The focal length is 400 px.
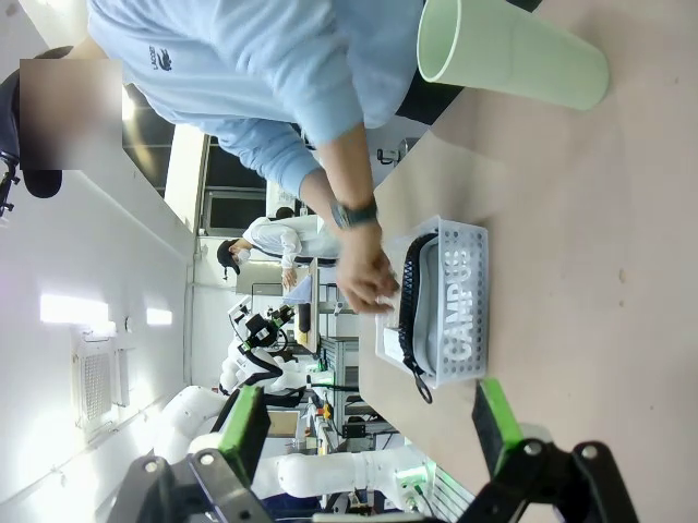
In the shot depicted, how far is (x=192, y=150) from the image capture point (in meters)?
5.596

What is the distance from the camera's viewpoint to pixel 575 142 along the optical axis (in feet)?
1.037

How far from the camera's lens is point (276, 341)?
3.515 feet

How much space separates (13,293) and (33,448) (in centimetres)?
96.7

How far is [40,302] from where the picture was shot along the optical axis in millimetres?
1993

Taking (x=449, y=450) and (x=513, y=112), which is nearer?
(x=513, y=112)

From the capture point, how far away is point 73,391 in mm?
2294

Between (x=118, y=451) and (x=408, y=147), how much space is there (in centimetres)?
344.0

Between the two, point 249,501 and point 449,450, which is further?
point 449,450

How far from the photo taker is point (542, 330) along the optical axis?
0.369 meters

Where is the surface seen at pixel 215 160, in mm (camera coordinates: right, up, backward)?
(-2121, 1721, -5808)

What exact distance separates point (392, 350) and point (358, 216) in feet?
0.791

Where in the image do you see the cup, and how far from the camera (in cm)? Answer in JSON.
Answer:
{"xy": [513, 56], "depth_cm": 24.1}

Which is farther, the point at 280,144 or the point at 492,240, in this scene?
the point at 280,144

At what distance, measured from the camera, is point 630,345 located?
9.81 inches

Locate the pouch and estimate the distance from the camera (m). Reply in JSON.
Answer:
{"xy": [464, 311], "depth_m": 0.475}

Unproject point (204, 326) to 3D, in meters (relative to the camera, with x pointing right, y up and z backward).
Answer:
(-2.176, -0.859, -5.582)

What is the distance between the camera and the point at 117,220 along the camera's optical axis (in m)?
3.158

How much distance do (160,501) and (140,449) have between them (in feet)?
13.974
